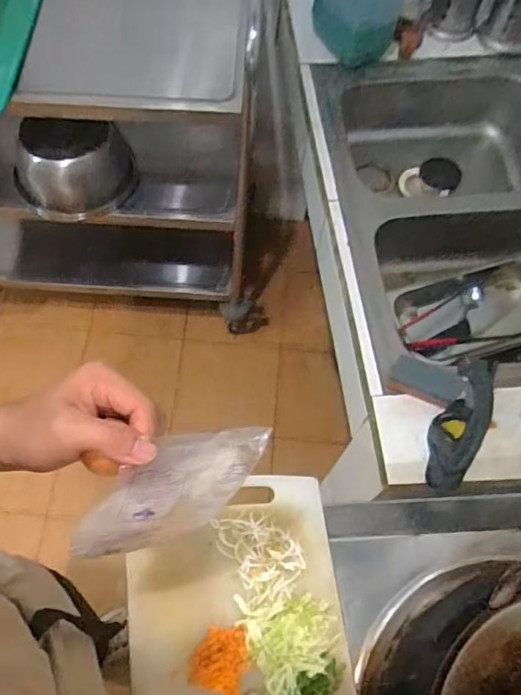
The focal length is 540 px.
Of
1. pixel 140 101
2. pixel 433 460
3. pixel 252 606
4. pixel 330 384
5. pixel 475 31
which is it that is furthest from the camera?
pixel 330 384

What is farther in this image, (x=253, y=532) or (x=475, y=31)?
(x=475, y=31)

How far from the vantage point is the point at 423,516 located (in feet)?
2.21

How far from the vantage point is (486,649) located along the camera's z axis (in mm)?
557

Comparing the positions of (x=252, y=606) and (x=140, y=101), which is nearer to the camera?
(x=252, y=606)

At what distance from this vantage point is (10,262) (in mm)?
1448

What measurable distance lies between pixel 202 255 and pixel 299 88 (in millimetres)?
427

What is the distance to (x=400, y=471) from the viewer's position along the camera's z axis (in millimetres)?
782

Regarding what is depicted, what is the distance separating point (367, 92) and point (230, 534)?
38.52 inches

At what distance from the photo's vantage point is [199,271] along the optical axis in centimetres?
147.7

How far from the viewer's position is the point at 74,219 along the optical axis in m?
1.25

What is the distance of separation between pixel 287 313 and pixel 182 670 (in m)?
1.23

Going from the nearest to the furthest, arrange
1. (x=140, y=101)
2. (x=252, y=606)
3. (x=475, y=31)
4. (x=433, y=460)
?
(x=252, y=606), (x=433, y=460), (x=140, y=101), (x=475, y=31)

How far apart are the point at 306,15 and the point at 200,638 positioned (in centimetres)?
123.8

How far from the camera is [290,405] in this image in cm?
160.9

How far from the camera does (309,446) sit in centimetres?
154.4

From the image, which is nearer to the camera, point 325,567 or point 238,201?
point 325,567

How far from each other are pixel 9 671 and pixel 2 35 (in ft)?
3.65

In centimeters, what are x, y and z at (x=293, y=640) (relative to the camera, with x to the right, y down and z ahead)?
(3.5, 31.0, 54.1)

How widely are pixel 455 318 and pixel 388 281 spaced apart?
5.87 inches

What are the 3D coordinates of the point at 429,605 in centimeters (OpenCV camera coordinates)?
(19.6, 30.5, 62.5)

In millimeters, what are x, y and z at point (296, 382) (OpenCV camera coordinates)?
(101, 114, 1619)

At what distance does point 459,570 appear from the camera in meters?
0.68
